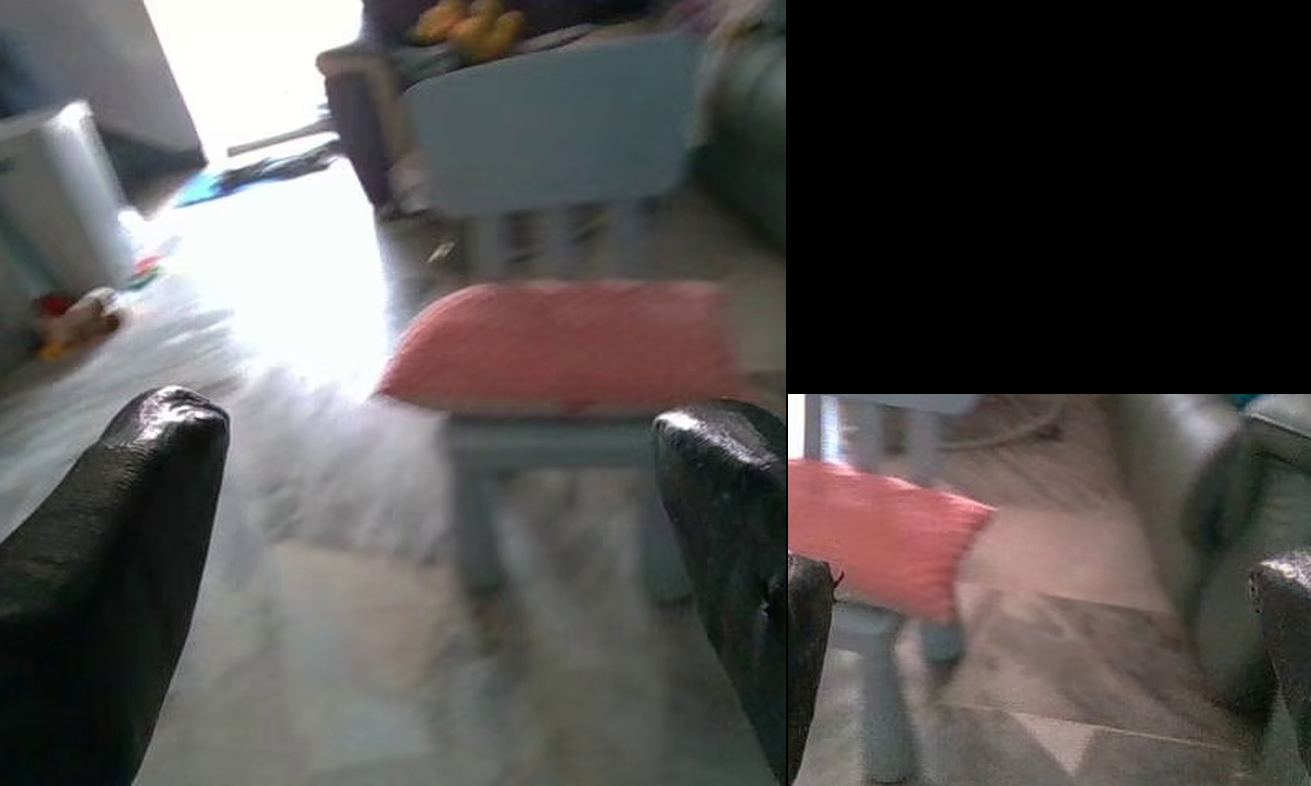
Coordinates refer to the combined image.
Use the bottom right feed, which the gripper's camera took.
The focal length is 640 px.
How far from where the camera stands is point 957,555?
0.822 meters

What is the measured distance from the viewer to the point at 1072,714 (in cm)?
106.9

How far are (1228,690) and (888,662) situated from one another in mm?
508

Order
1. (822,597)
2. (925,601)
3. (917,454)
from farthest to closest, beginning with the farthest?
1. (917,454)
2. (925,601)
3. (822,597)

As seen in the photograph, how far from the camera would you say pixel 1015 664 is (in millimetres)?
1144

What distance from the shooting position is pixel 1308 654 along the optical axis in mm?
90

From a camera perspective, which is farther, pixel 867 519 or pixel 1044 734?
pixel 1044 734

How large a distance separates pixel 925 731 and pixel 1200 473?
572 mm

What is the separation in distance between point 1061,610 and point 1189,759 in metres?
0.377

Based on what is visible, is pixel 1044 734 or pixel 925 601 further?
pixel 1044 734

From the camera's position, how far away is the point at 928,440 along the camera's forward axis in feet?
3.005

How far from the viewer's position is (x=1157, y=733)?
1.057 m

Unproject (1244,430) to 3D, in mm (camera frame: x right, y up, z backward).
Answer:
(257, 212, -858)

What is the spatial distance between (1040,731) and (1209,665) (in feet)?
0.929

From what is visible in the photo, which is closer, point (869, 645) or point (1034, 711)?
point (869, 645)

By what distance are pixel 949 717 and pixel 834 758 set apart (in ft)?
0.606

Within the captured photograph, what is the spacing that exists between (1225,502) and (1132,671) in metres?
0.365

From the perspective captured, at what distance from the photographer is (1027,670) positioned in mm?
1138

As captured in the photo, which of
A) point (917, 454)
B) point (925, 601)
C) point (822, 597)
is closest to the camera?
point (822, 597)

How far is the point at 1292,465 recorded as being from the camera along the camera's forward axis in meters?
0.800

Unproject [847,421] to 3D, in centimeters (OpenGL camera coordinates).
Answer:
(-35.1, 29.2, -107.1)

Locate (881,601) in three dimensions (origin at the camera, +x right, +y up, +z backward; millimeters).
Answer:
(-204, -13, -771)

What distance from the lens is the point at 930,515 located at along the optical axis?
0.862 m
